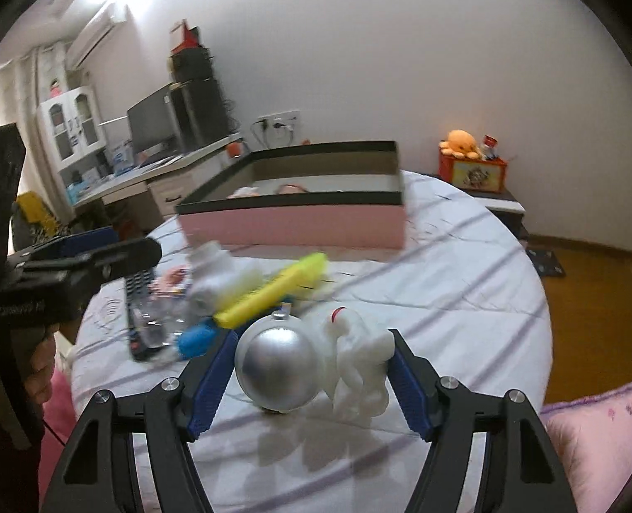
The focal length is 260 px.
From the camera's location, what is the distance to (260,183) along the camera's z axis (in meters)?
0.464

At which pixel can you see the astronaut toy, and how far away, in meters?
[313,360], 0.096 meters

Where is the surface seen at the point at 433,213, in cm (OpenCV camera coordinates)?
(14.3, -5.3, 28.6)

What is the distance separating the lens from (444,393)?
0.065m

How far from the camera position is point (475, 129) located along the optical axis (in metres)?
1.024

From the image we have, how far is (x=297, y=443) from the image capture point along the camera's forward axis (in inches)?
4.40

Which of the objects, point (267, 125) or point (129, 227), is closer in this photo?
point (267, 125)

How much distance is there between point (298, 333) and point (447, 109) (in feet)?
4.531

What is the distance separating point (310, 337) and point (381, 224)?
0.533 ft

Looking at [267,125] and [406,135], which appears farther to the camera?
[267,125]

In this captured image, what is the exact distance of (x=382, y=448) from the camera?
0.333ft

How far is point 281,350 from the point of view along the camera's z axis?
9.6 cm

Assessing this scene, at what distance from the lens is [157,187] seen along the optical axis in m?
1.056

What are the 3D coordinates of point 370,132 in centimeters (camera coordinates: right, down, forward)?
(28.9, -65.3, 121.0)

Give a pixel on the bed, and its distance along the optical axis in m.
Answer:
(458, 283), 0.190 m

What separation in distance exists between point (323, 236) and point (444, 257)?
0.123m

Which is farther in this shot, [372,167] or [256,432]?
[372,167]

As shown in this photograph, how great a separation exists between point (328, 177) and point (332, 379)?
383 millimetres

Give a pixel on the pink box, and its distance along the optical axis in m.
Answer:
(296, 225), 0.264 m

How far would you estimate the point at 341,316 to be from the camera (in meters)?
0.107
